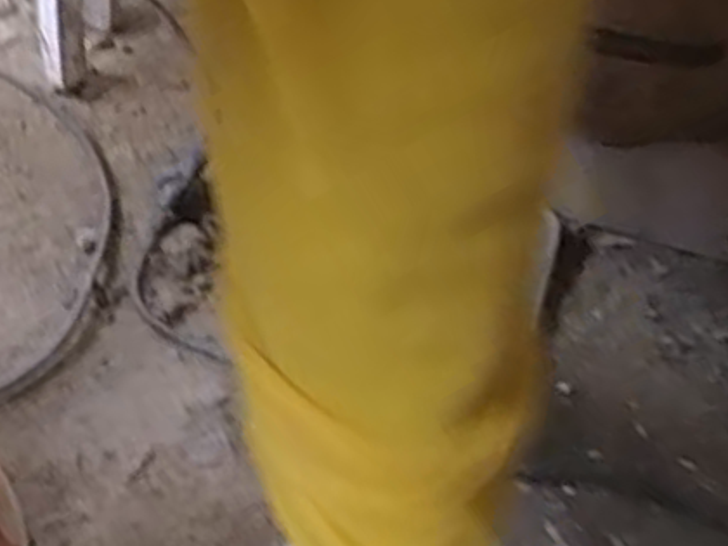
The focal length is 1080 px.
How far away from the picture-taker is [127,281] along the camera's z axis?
2.417 feet

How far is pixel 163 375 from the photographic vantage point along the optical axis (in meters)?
0.689

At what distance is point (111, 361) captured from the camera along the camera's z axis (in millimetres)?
687

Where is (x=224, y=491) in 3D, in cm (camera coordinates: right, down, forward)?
(-8.3, 12.7, 62.5)

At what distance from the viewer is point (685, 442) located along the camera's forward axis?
71.6 cm

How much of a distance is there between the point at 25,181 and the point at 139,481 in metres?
0.285

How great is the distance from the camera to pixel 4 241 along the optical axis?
0.754 m

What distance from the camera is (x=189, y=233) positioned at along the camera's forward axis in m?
0.773

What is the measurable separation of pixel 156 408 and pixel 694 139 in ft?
1.383

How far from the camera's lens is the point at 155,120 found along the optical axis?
0.867 m

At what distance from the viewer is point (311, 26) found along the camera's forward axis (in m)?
0.207

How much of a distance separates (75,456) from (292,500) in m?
0.390

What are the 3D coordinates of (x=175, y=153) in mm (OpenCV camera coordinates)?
(-150, -94, 835)

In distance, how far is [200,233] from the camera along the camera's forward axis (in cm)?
77.6

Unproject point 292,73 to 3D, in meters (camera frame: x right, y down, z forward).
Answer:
(-0.015, -0.040, 0.216)

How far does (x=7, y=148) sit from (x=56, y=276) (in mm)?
146
